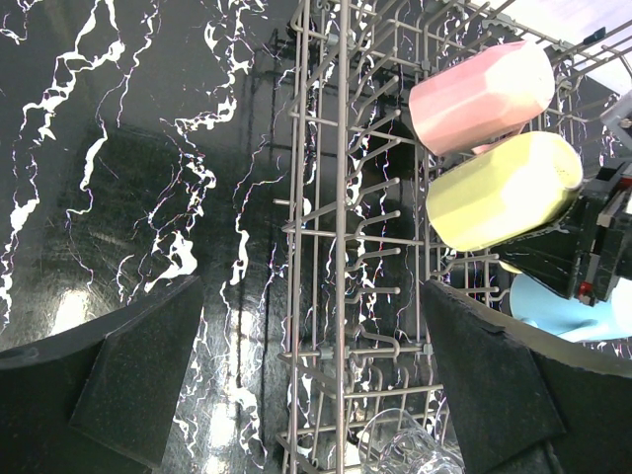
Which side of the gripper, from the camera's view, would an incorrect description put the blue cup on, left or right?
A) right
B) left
B
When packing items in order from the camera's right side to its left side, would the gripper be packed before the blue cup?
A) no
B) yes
A
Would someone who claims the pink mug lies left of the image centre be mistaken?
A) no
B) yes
B
